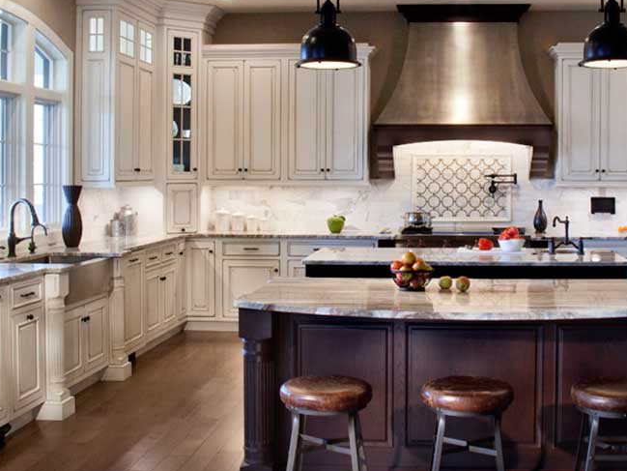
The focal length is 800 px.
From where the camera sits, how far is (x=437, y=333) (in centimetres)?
363

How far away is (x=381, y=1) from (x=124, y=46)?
2292 millimetres

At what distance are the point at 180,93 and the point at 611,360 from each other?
16.6 ft

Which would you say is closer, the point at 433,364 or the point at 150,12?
the point at 433,364

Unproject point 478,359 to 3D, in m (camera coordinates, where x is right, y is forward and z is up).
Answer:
(0.75, 3.64, -0.56)

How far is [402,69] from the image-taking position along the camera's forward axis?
24.3ft

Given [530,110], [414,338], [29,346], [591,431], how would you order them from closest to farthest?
[591,431] → [414,338] → [29,346] → [530,110]

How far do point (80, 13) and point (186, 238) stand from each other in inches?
84.5

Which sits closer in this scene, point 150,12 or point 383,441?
point 383,441

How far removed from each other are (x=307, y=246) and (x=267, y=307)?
12.6 feet

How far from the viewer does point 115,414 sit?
199 inches

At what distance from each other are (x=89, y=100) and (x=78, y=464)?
324 centimetres

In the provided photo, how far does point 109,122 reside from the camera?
646 cm

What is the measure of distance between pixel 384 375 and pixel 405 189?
13.8 ft

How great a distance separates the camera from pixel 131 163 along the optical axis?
22.2ft

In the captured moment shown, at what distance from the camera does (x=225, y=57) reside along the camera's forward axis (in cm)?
751

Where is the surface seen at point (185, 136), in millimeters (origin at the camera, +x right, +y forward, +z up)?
(-1186, 7541, 920)

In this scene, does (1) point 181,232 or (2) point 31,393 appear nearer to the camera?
(2) point 31,393

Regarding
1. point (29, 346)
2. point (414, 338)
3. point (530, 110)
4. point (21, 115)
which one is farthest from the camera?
point (530, 110)

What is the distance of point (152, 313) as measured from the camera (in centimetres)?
668

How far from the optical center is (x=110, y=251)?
19.3ft

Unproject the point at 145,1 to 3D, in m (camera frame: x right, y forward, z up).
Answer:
(-1.43, 6.90, 2.00)

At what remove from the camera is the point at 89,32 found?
6462mm
